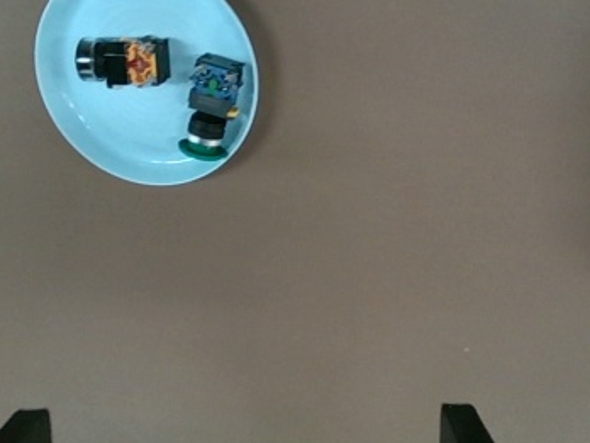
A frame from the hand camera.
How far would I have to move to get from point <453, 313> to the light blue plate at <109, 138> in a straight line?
33.2 cm

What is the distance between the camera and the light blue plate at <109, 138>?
55.9 cm

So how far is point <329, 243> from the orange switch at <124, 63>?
22.5 cm

